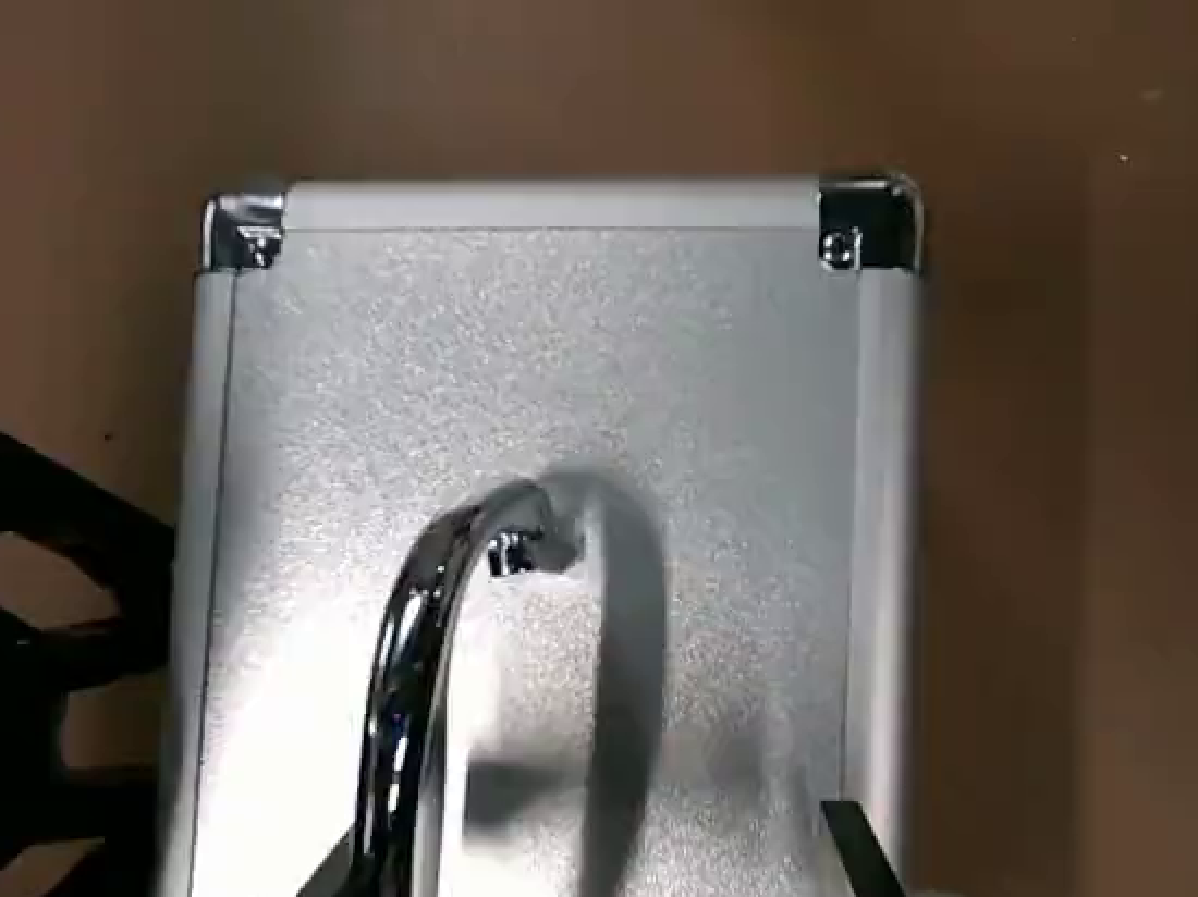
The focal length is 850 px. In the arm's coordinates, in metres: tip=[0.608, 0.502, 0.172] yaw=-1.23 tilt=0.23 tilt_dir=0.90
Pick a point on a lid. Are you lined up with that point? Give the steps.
Lid: pixel (543, 591)
Going straight down, the gripper lands at: (626, 810)
Gap right in the image ≈ -0.016 m
Gap up in the image ≈ 0.043 m
Image right, in the arm's axes = (cos(yaw), sin(yaw)) = (cos(-1.23), sin(-1.23)) = (0.334, -0.942)
Image up, in the arm's axes = (-sin(yaw), cos(yaw)) = (0.942, 0.334)
Move = gap right × image right + gap up × image up = -0.016 × (0.334, -0.942) + 0.043 × (0.942, 0.334) = (0.035, 0.029) m
Target = tip + move = (0.608, 0.502) + (0.035, 0.029) = (0.643, 0.531) m
Length of the move = √(0.035² + 0.029²) = 0.045 m
Lined up (within 0.02 m)? 0.045 ≥ 0.02, so no
